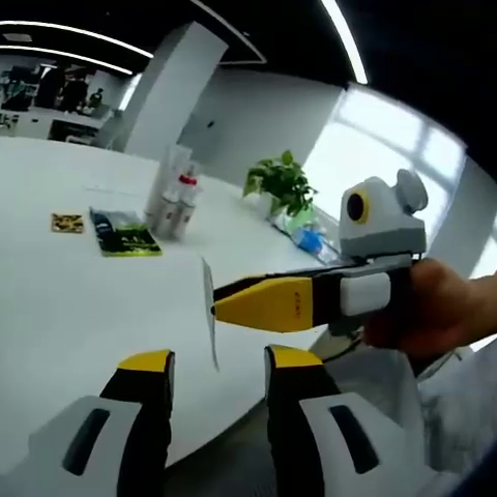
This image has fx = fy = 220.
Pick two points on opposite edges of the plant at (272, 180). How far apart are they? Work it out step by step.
True span ≈ 34.7 cm
Opposite edges: (260, 160), (292, 215)
Span in pixels = sqrt((292 - 260)^2 + (215 - 160)^2) = 64 px
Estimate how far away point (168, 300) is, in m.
0.304
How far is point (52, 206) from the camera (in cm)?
34.2
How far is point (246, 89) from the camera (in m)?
2.623
